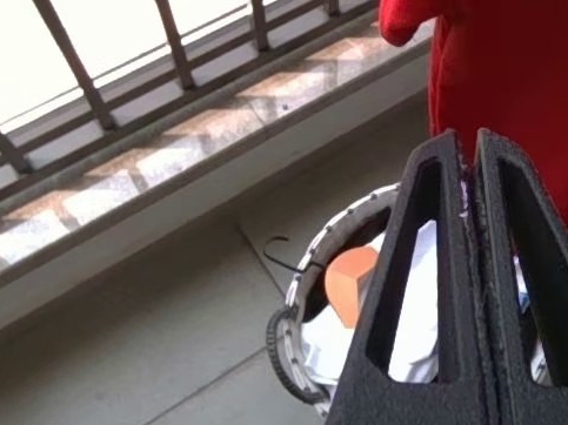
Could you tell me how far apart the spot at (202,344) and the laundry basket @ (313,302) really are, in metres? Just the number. 0.3
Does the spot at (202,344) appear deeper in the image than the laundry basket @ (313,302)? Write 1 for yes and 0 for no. 1
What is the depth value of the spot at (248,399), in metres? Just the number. 1.4
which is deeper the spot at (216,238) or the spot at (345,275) spot at (216,238)
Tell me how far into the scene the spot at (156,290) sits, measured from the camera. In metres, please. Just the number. 1.5
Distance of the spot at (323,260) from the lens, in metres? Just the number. 1.2
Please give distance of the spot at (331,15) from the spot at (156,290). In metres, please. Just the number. 0.6
